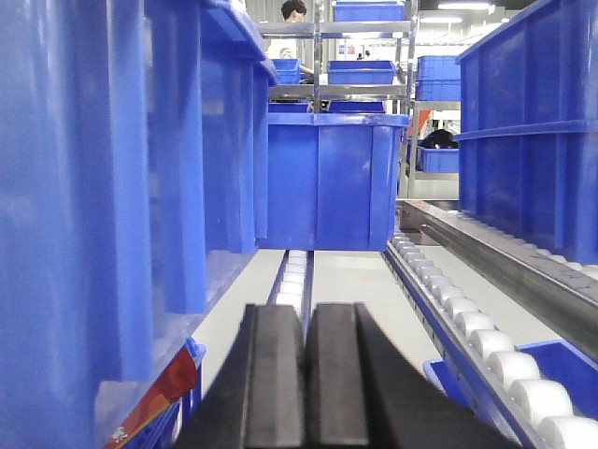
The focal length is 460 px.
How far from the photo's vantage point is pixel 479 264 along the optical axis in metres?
0.62

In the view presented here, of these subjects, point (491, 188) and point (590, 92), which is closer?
point (590, 92)

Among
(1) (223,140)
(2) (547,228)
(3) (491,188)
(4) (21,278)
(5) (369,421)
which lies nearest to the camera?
(5) (369,421)

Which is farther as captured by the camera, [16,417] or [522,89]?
[522,89]

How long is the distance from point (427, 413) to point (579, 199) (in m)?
0.58

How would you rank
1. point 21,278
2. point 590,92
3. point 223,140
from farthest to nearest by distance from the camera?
point 590,92 > point 223,140 > point 21,278

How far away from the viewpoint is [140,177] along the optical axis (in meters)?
0.18

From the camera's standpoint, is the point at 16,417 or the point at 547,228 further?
the point at 547,228

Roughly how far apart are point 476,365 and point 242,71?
296 mm

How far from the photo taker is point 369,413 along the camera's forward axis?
7.8cm

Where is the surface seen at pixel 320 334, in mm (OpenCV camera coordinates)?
(4, 26, 95)

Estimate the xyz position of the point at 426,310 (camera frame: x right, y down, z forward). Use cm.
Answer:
(13.3, 10.5, 48.3)

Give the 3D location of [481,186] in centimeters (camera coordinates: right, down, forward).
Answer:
(32.8, -4.1, 83.0)

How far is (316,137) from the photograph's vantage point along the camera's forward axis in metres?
0.55

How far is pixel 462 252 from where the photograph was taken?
669 millimetres

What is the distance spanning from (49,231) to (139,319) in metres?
0.06

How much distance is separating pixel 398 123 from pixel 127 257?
42.4 centimetres

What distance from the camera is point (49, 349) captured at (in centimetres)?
14.9

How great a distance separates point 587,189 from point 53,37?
0.58 m

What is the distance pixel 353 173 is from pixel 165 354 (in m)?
0.40

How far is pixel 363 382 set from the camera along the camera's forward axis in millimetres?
85

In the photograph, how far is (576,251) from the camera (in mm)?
561

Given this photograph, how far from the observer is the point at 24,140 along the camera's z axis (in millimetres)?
136
